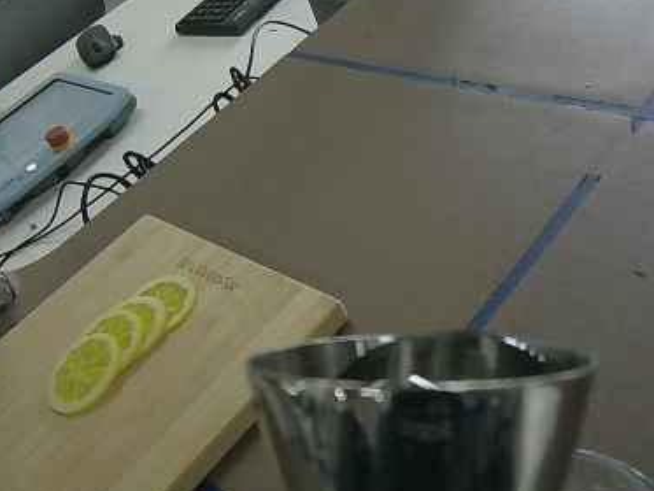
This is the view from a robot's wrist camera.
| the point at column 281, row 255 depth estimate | 62.4 cm |
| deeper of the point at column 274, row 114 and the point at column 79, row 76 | The point at column 79, row 76 |
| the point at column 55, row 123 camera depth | 112.2 cm |
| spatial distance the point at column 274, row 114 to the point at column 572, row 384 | 59.6 cm |
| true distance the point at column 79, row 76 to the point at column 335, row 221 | 73.4 cm |
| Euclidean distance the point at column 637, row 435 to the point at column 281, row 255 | 29.7 cm |
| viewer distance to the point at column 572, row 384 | 22.4 cm |
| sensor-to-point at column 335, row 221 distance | 63.0 cm |
